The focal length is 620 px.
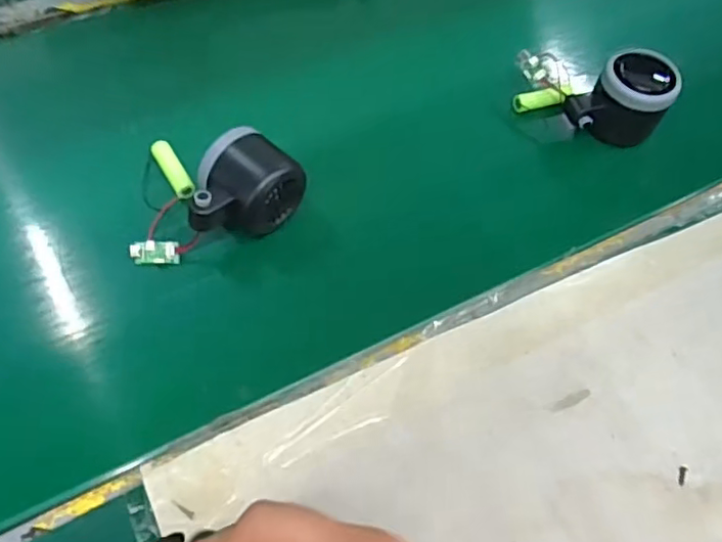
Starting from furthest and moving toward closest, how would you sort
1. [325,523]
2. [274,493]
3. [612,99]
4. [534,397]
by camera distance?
1. [612,99]
2. [534,397]
3. [274,493]
4. [325,523]

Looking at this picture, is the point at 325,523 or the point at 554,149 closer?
the point at 325,523

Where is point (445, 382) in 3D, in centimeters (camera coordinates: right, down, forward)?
(5.1, 6.8, 37.9)

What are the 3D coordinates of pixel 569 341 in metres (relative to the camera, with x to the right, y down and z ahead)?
(0.135, 0.045, 0.404)

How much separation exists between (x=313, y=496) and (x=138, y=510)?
9.4cm

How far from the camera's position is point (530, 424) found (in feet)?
1.212

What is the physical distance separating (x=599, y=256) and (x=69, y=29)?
49.0 centimetres

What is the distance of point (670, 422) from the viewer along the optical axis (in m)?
0.381

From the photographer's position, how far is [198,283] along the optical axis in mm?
426

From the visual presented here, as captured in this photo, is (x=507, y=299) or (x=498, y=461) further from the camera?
(x=507, y=299)

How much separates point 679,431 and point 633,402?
3.1cm

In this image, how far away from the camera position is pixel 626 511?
1.156ft

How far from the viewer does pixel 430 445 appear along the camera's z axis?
360 millimetres

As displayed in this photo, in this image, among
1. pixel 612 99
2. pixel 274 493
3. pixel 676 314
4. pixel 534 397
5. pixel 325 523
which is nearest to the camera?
pixel 325 523

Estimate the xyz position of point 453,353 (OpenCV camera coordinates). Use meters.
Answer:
(0.058, 0.051, 0.388)

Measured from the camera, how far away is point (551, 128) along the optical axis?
0.521m

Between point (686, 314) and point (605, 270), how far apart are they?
59mm

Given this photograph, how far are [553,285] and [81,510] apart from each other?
1.053ft

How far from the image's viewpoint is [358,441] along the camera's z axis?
361 mm

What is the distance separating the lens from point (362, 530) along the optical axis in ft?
0.682

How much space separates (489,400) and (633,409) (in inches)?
3.57

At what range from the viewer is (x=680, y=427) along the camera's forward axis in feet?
1.249

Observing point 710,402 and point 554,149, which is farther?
point 554,149
